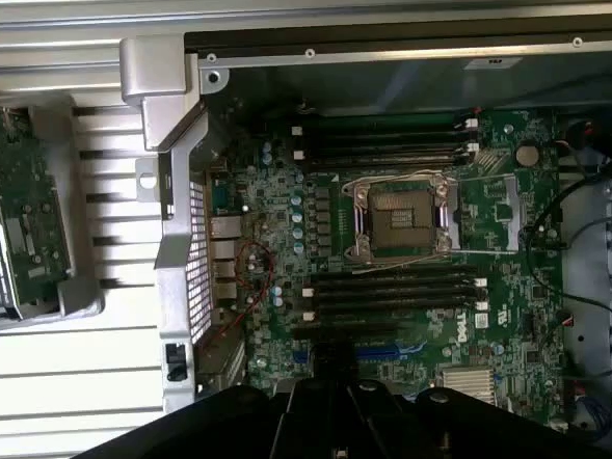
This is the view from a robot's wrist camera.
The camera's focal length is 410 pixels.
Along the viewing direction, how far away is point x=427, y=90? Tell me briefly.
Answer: The image puts point x=427, y=90 at a depth of 29.6cm.
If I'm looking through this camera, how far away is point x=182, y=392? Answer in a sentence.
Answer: Relative to the camera, point x=182, y=392 sits at a depth of 20.9cm.
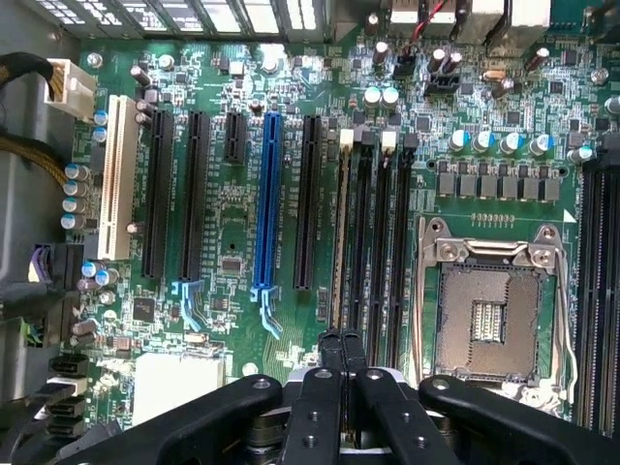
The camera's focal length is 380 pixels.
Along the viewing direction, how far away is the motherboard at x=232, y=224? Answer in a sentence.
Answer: The image puts the motherboard at x=232, y=224 at a depth of 20.5cm.
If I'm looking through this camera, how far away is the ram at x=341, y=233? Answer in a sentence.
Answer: Relative to the camera, the ram at x=341, y=233 sits at a depth of 19.9cm.
